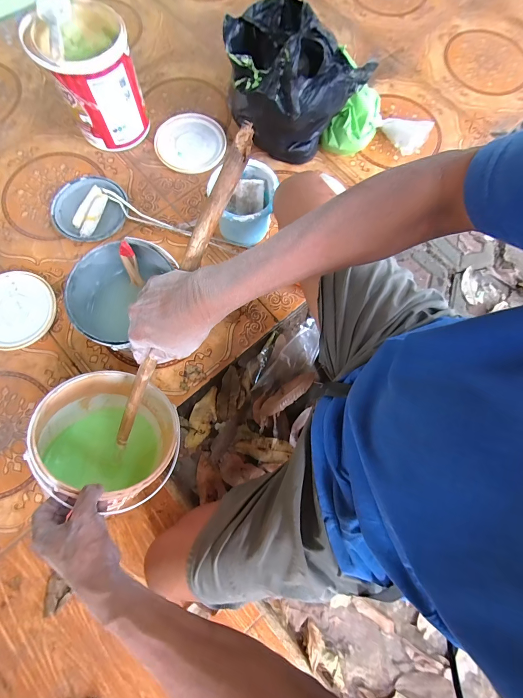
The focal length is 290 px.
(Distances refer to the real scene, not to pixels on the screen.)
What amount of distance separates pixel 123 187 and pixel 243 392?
590mm

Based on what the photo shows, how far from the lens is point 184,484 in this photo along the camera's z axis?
582mm

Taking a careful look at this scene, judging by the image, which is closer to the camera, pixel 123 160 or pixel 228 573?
pixel 228 573

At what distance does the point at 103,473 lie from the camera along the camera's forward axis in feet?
1.576

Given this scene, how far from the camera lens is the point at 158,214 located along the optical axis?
70.9 centimetres

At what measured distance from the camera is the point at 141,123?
28.61 inches

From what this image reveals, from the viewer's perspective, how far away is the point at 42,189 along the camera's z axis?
0.715m

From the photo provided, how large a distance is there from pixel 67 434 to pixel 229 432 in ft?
0.989

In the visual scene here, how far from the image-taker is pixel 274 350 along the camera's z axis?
0.641m

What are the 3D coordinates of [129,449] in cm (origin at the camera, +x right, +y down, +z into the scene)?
(-23.8, 18.2, 50.1)

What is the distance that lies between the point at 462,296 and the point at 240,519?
0.721m

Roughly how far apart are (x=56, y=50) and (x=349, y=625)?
1242 millimetres

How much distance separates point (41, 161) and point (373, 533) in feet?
3.455

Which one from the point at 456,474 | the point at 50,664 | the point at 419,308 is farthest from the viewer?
the point at 50,664

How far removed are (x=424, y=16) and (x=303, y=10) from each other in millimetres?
688

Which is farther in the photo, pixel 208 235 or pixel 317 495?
pixel 317 495

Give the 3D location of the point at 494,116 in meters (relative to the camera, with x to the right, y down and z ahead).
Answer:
(0.648, -0.646, 0.859)

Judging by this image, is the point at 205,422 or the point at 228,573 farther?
the point at 205,422

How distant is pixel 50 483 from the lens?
0.323 m

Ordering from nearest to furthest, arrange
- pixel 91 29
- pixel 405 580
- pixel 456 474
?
1. pixel 456 474
2. pixel 405 580
3. pixel 91 29

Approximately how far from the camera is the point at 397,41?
90.4 cm

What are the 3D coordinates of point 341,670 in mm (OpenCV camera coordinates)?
(147, 597, 519)

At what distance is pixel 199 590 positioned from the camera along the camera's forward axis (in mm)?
399
